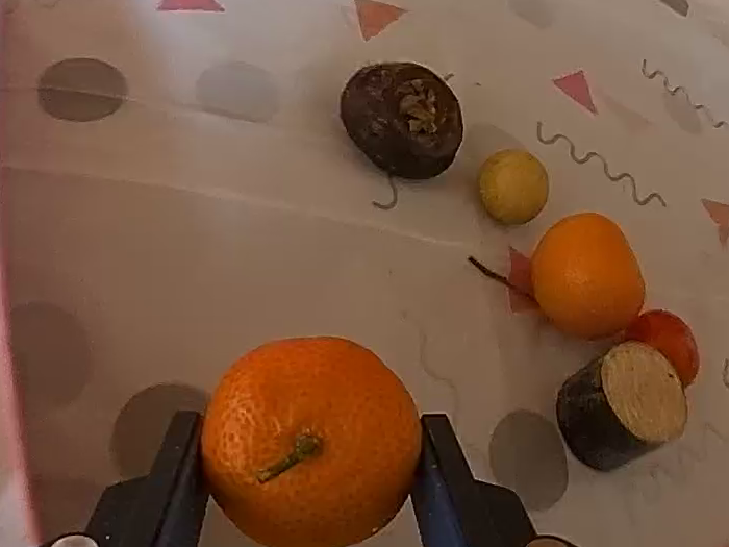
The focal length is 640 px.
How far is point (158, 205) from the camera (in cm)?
18.5
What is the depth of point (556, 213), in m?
0.232
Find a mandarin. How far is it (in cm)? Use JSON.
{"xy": [310, 441], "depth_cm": 9.2}
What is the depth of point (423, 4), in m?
0.277
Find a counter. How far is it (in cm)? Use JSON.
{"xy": [678, 76], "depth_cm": 31.6}
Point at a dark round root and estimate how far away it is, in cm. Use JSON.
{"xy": [402, 118], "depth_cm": 20.5}
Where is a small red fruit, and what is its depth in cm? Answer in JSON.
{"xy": [673, 339], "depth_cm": 18.6}
